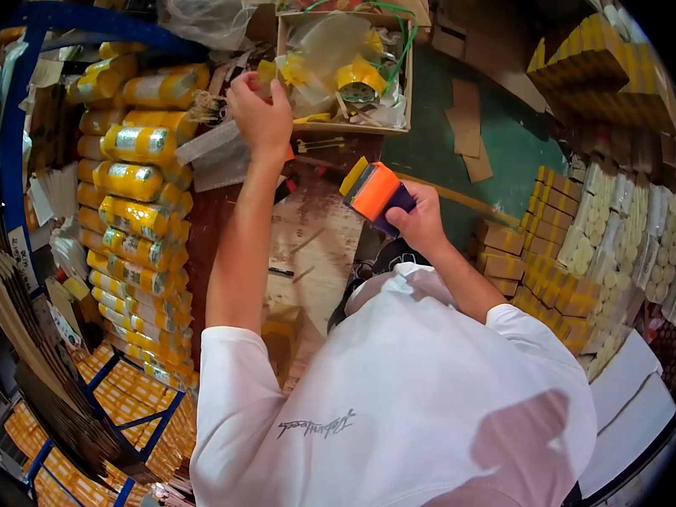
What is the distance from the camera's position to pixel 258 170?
32.6cm

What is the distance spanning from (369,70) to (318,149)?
0.323m

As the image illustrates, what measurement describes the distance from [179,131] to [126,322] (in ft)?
2.866

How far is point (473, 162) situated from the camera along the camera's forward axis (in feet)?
4.191

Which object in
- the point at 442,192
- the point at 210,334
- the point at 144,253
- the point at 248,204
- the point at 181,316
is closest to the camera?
the point at 210,334

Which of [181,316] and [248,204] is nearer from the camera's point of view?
[248,204]

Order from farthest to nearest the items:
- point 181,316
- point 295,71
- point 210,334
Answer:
point 181,316 > point 295,71 > point 210,334

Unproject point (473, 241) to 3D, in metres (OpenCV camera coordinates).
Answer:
(0.805, -0.074, 1.389)

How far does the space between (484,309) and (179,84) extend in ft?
2.672

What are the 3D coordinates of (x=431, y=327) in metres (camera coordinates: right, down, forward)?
(0.126, 0.097, 0.323)

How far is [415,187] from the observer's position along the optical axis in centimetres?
32.4

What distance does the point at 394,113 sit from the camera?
17.31 inches

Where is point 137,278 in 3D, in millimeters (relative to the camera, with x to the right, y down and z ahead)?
(-595, 71, 600)

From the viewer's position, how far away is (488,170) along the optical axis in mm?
1299

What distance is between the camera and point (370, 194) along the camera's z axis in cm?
26.4

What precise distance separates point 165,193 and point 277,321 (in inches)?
19.75

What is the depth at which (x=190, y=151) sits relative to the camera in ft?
1.680

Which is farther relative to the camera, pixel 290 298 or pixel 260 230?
pixel 290 298

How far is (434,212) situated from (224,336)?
31.1 centimetres

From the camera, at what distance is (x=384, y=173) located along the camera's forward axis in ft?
0.854

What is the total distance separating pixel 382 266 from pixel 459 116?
1.115 meters

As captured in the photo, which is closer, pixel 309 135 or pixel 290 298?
pixel 309 135

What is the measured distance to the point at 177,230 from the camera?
0.685 meters
